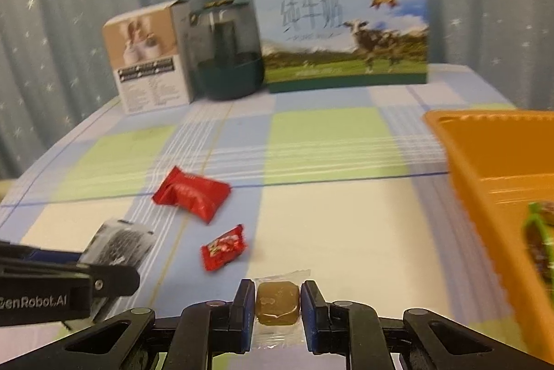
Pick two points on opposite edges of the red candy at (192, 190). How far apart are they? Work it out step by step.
Physical span ≈ 3.4 cm
Opposite edges: (185, 209), (198, 175)
Apparent span = √((198 − 185)² + (209 − 175)²) = 36 px
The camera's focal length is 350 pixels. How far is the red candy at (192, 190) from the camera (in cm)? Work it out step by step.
Distance from the camera = focal length × physical span / apparent span = 350 × 3.4 / 36 = 33.1 cm
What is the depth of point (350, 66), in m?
0.51
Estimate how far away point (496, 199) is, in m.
0.28
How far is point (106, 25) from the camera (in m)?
0.48
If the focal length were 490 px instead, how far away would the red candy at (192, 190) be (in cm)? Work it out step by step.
Distance from the camera = focal length × physical span / apparent span = 490 × 3.4 / 36 = 46.3 cm
